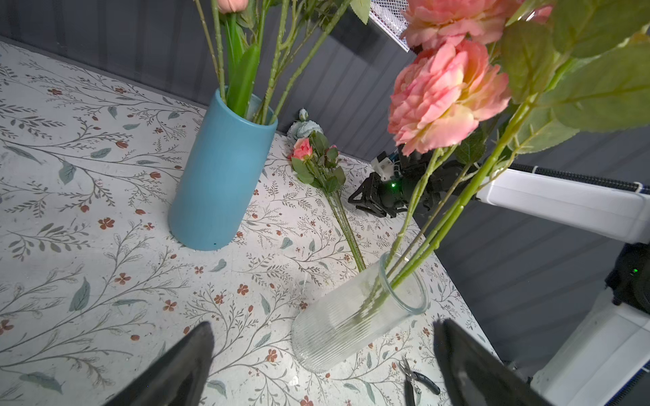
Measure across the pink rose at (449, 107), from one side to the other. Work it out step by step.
Real span ≈ 6.4 cm
Opposite edges: (415, 60), (469, 133)
Span in the image = √((469 - 415)² + (133 - 60)²) = 91 px
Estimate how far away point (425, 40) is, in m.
0.158
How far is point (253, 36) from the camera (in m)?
0.251
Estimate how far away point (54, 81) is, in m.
0.383
